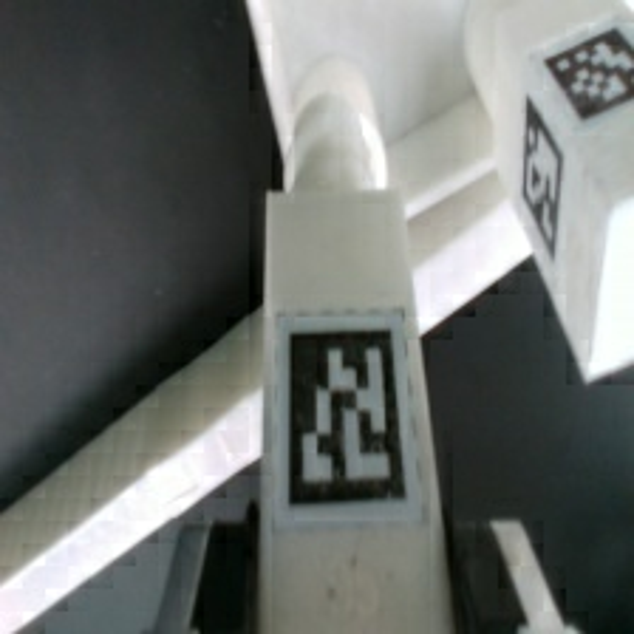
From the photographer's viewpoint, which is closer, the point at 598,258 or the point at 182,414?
the point at 598,258

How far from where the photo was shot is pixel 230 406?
198mm

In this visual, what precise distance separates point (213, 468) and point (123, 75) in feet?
0.331

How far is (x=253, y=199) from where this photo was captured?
191 millimetres

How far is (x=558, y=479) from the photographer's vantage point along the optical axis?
291 mm

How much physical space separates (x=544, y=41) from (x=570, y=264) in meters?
0.039

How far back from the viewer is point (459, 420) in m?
0.258

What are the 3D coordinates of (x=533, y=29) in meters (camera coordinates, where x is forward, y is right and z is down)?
(0.134, 0.063, -0.047)

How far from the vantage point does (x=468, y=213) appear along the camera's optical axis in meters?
0.175

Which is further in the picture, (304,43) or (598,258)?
(304,43)

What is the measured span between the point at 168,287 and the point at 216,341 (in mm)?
28

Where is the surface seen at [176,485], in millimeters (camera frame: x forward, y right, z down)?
(207, -67, 45)

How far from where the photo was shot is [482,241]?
17.6 centimetres

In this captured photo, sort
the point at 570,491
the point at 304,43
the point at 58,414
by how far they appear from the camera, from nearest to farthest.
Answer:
the point at 304,43
the point at 58,414
the point at 570,491

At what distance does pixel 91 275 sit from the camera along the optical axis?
0.195 meters

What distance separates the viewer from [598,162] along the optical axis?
10.3cm

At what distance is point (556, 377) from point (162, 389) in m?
0.213

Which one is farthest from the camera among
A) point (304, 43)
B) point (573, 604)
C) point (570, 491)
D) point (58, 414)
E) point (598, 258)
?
point (573, 604)

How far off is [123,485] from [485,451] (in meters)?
0.201

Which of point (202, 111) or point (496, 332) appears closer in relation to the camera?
point (202, 111)

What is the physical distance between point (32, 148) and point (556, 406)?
27.2 centimetres

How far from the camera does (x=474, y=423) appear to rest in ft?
0.853

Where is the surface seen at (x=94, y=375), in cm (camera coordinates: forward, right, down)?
(21.6, -10.9, 1.7)
